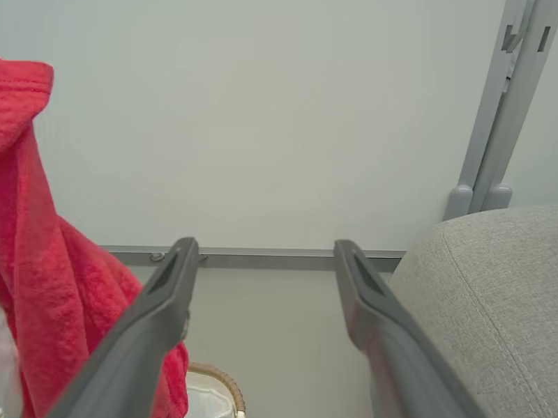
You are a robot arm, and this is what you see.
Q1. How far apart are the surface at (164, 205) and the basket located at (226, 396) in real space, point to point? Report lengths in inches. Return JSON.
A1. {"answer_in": 16.6}

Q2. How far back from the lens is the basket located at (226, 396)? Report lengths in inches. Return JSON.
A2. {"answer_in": 16.4}

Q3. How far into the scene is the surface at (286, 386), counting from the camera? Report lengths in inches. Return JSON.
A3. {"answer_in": 22.2}

